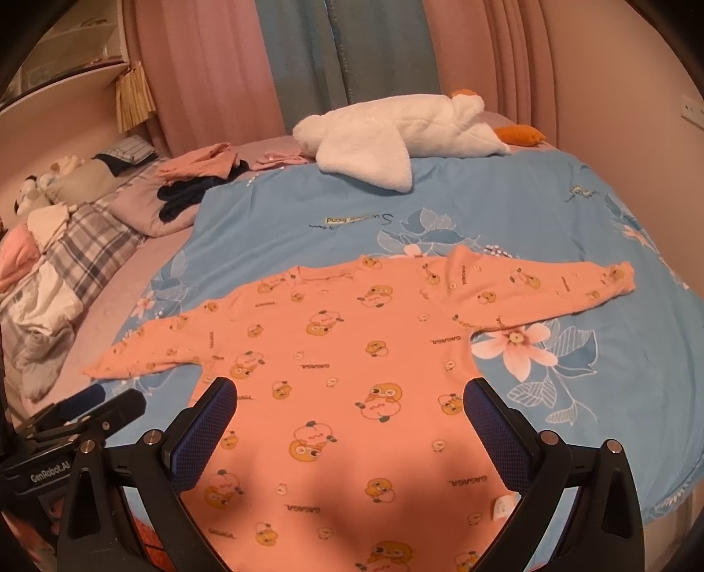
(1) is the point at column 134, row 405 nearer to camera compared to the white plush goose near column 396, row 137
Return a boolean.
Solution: true
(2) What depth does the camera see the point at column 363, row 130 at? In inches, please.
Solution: 21.8 in
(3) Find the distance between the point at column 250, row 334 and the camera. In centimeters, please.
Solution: 36.4 cm
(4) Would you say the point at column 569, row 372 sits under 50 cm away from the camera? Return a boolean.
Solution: true
